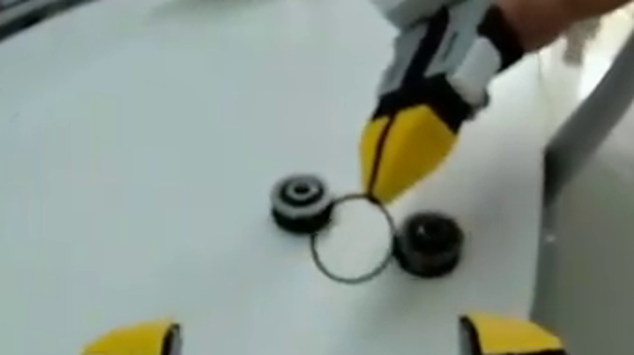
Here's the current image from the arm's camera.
* **the small metal wheel located at column 302, row 202 real width:** 4 cm
* **the small metal wheel located at column 302, row 202 depth value:** 26 cm
